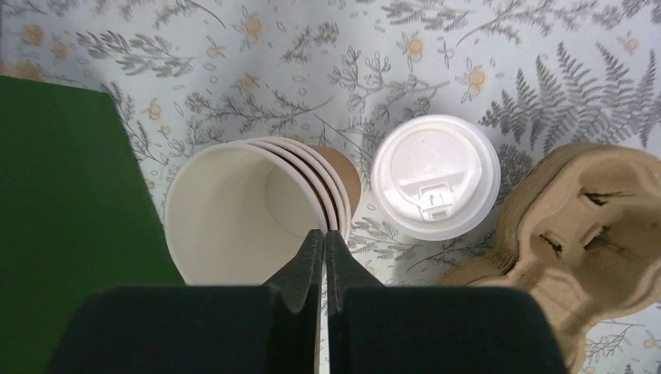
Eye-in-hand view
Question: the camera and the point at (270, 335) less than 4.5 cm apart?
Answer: yep

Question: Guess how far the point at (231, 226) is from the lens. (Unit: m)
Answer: about 0.192 m

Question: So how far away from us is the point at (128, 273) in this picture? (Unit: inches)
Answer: about 10.3 in

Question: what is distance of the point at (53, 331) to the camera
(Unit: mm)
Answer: about 193 mm

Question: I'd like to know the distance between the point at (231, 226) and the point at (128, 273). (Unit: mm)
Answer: about 132 mm

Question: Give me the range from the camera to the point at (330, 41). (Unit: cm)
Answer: about 28.3 cm

